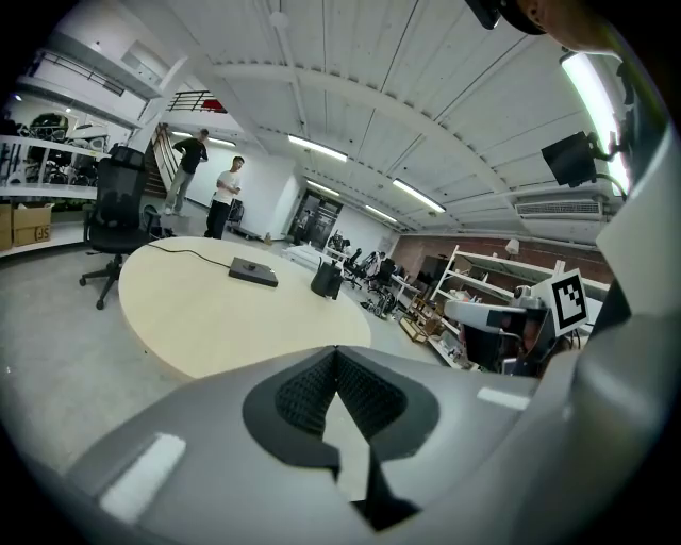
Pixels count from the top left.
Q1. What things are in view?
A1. A pale round table with dark objects on it, a black office chair, shelves, cardboard boxes, ceiling lights, people, a black-and-white square marker and a gripper.

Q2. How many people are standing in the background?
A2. Two people.

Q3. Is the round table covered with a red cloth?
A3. No, its pale top is bare apart from a couple of dark objects and a cable.

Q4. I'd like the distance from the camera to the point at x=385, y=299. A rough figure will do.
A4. 10 ft

